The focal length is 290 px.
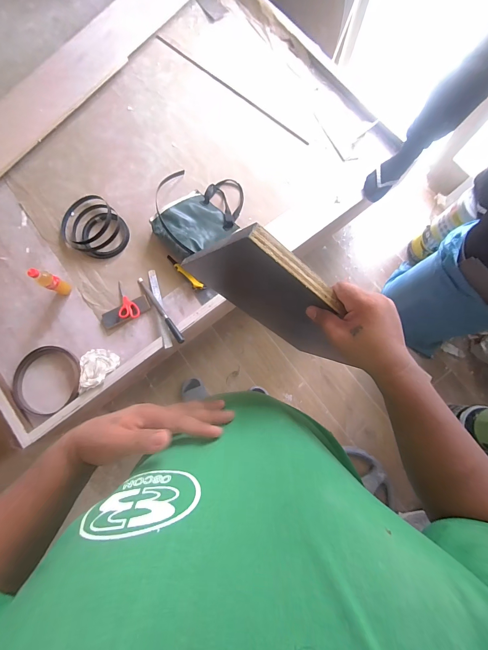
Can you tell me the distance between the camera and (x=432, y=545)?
0.216 m

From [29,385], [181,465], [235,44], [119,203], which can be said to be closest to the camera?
[181,465]

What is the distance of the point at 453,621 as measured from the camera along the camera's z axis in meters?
0.168

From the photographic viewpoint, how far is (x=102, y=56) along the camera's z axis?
1.218 meters

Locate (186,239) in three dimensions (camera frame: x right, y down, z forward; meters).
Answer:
(-0.212, -0.315, 1.053)

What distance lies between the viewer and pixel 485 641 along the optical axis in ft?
0.533

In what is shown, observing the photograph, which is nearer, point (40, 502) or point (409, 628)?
point (409, 628)

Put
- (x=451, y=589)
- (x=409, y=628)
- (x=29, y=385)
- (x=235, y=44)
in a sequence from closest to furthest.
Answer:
(x=409, y=628)
(x=451, y=589)
(x=29, y=385)
(x=235, y=44)

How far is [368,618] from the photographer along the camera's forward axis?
16.1 cm

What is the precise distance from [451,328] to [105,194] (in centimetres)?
143.6

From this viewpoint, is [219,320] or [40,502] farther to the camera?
[219,320]

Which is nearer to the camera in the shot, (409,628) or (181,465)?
(409,628)

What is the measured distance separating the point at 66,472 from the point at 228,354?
1072mm

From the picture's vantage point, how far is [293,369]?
135.7cm

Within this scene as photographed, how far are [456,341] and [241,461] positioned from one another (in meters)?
1.443

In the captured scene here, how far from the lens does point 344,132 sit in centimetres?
119.6

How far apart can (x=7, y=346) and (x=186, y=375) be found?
68.6cm

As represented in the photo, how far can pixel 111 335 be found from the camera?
1076 mm

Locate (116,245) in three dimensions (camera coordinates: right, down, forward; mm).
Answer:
(-499, -309, 1120)

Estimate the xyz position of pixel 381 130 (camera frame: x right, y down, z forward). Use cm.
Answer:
(54.9, -77.8, 114.9)

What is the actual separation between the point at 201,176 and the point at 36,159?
676 millimetres

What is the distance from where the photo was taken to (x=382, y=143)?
45.51 inches

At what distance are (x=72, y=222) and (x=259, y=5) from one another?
1.274m
